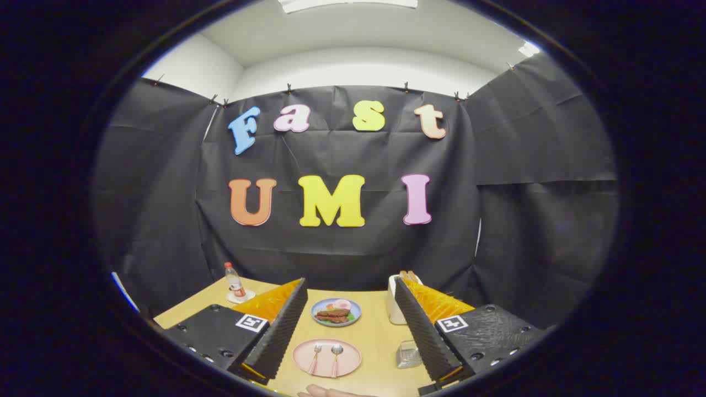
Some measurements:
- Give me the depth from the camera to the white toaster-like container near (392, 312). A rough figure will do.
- 52 centimetres
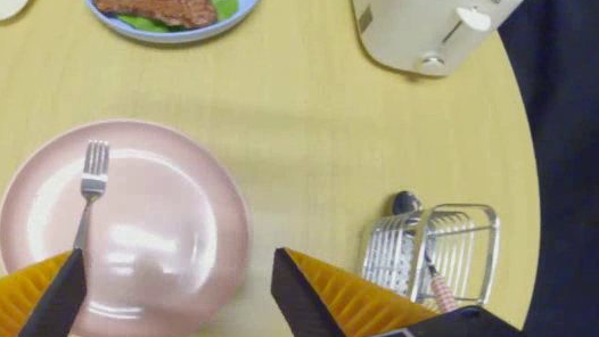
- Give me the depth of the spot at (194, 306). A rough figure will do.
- 27 centimetres
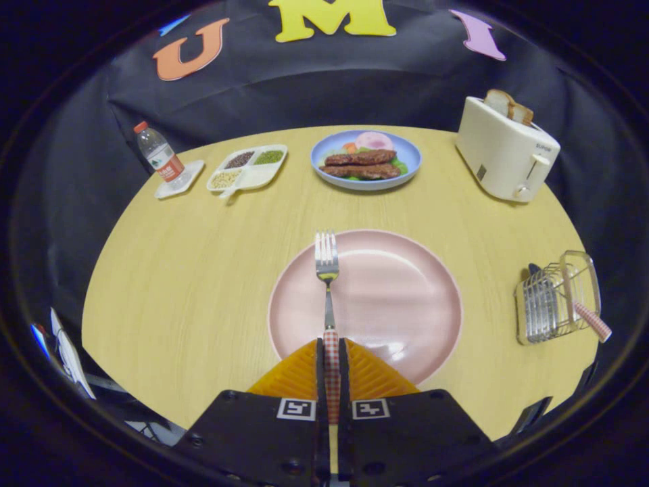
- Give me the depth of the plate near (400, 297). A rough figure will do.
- 22 centimetres
